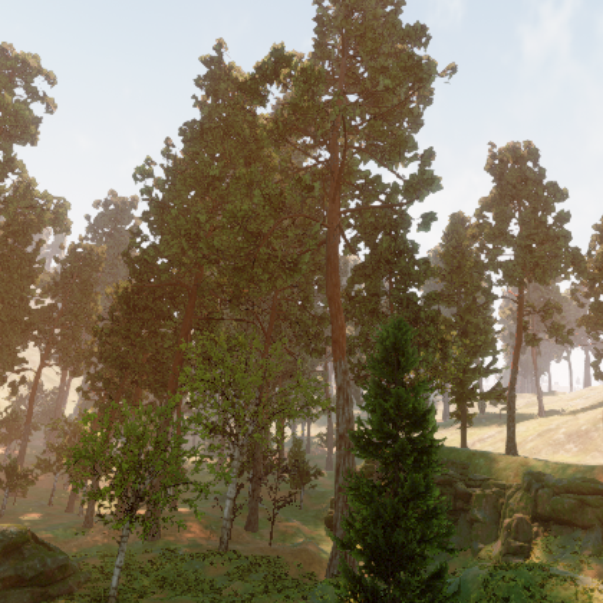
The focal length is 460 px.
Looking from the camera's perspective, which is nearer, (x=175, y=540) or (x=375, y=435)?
(x=375, y=435)

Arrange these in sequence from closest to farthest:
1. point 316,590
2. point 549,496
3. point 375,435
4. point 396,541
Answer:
1. point 396,541
2. point 375,435
3. point 316,590
4. point 549,496

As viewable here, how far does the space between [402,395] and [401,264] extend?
22.9 m

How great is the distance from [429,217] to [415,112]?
10.4 meters

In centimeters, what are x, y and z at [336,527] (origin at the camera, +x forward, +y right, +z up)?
(2963, 219, -1425)

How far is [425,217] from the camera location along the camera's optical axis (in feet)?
132

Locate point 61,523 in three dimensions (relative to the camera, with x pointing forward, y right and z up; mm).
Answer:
(40481, -21323, -19523)

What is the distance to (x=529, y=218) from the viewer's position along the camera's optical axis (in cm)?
4241

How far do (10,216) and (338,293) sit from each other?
40.2 metres

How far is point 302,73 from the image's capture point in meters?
32.9

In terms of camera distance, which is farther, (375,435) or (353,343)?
(353,343)

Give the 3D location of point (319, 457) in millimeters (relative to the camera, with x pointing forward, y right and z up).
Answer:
(80301, 2997, -26689)

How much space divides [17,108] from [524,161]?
2330 inches

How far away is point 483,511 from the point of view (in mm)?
35355

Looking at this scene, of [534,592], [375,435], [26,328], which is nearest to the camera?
[375,435]

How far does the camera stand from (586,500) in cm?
2943

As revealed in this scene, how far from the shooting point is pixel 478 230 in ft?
141

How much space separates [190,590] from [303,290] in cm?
2860

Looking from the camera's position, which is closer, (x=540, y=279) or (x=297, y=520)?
(x=540, y=279)

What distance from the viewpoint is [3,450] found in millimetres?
66057

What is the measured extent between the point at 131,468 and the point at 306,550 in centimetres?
1934

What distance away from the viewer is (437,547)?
1780 centimetres

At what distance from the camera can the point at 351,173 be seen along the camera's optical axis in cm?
4097
